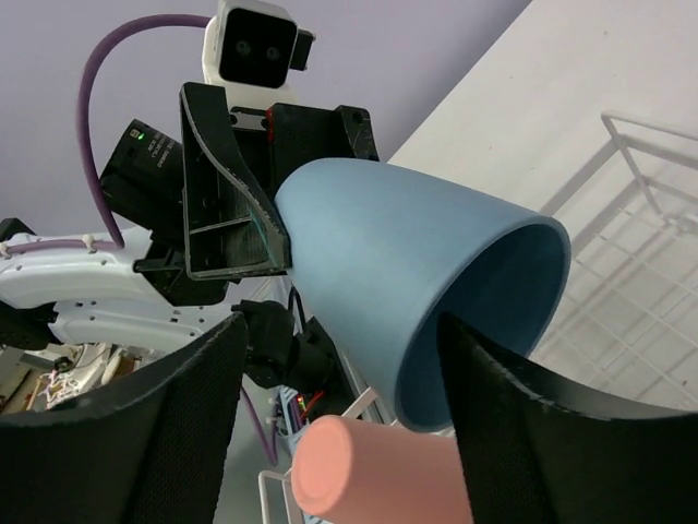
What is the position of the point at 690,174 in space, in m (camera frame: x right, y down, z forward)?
(0.295, -0.076, 0.362)

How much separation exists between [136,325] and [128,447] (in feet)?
1.454

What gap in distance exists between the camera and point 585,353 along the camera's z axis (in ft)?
1.156

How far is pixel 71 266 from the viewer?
1.243 feet

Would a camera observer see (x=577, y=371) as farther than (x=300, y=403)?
No

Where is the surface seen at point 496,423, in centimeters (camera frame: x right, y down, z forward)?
(3.3, 3.5, 9.4)

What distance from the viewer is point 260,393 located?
2.169 ft

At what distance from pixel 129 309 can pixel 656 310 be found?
502mm

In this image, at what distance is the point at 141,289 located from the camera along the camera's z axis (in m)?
0.378

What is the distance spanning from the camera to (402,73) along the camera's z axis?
714mm

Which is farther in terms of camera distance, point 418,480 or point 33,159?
point 33,159

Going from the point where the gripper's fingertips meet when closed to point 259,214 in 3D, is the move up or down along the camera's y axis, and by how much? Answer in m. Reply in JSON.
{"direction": "up", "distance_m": 0.040}

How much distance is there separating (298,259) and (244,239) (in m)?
0.048

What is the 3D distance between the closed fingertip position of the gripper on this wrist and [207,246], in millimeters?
98

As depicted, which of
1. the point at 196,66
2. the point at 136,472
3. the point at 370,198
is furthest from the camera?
the point at 196,66

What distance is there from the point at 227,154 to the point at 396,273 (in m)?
0.121

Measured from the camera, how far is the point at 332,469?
260 millimetres

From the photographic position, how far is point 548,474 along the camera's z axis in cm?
7.0

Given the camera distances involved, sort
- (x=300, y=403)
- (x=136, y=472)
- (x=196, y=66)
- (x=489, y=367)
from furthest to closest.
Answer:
(x=196, y=66), (x=300, y=403), (x=489, y=367), (x=136, y=472)

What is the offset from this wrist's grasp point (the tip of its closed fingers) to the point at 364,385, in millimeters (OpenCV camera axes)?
(23, 125, 357)

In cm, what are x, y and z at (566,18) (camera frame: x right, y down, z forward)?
(30.5, -34.0, 58.5)

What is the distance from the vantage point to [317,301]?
14.1 centimetres

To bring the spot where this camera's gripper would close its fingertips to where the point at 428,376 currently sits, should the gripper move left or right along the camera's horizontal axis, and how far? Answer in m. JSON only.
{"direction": "right", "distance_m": 0.029}

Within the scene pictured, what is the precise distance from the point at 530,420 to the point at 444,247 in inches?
1.84

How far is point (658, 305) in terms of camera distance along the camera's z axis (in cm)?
33.1

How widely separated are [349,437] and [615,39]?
1.784ft

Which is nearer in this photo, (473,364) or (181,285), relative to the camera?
(473,364)
